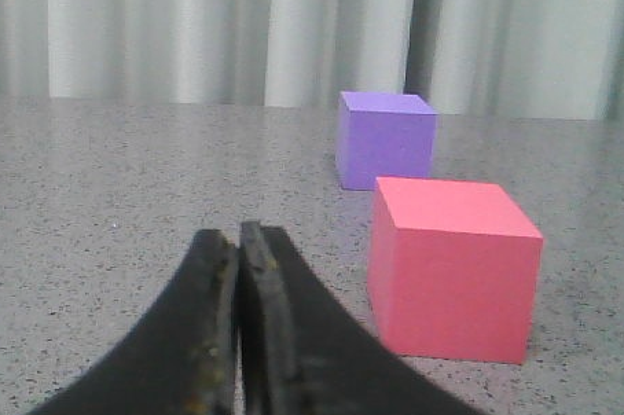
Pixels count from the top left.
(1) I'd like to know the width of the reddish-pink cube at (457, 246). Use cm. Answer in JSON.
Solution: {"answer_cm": 8}
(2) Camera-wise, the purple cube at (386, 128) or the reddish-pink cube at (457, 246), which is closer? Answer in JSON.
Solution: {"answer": "reddish-pink cube"}
